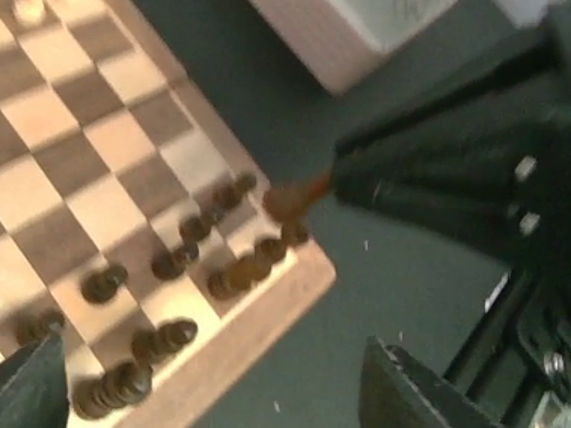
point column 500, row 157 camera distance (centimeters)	18
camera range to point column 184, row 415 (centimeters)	26
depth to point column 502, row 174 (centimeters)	18
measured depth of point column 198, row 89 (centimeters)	34
